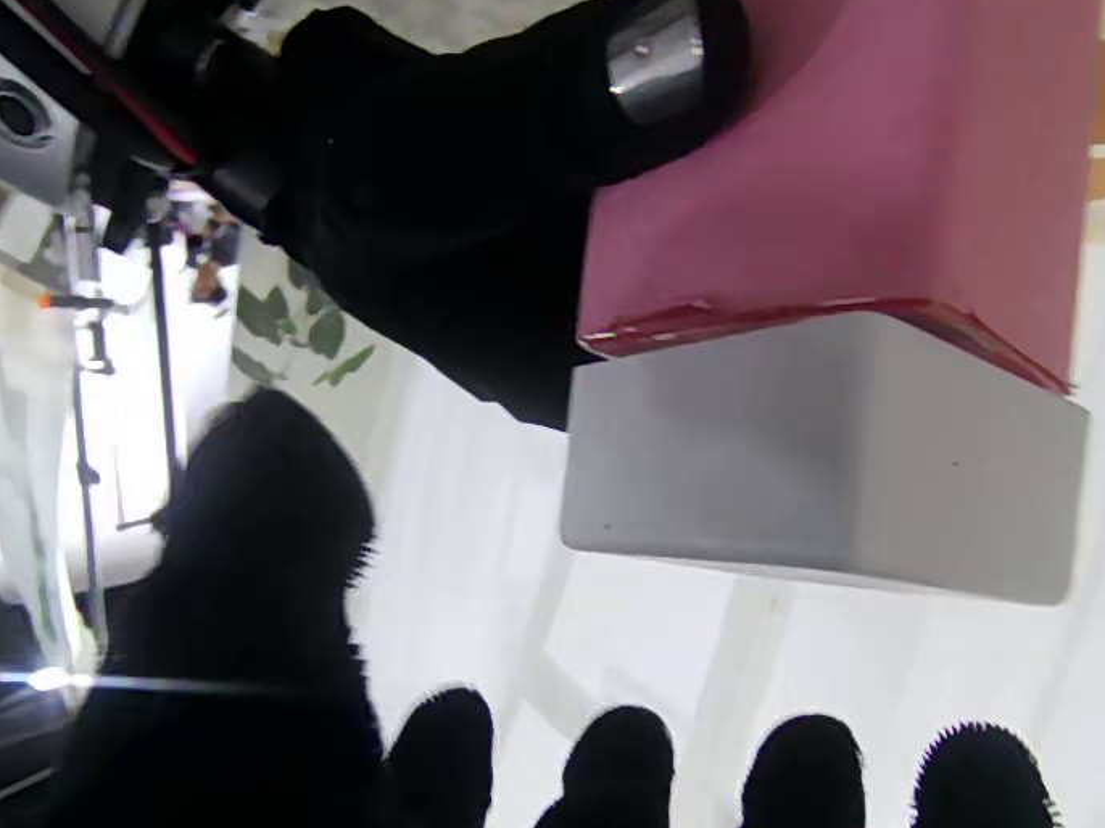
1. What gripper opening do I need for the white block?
~0.031 metres
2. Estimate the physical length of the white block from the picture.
~0.073 metres
